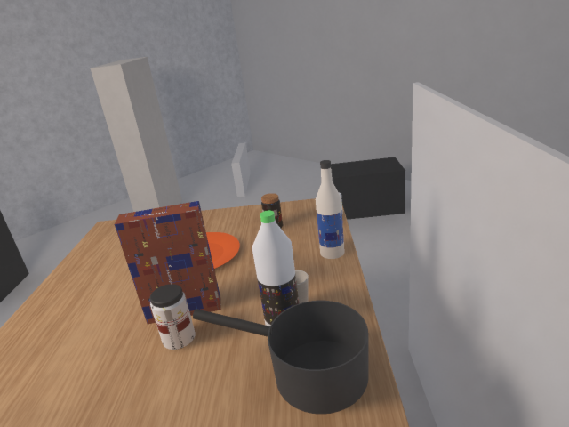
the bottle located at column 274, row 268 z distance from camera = 35.0 in
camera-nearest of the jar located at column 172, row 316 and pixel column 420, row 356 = the jar located at column 172, row 316
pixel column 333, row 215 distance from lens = 47.4 in
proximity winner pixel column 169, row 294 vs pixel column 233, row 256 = pixel column 169, row 294
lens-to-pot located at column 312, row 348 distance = 36.8 in
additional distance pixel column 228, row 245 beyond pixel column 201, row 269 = 14.1 in
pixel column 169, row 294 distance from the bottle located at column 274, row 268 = 10.2 in
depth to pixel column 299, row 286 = 39.8 in
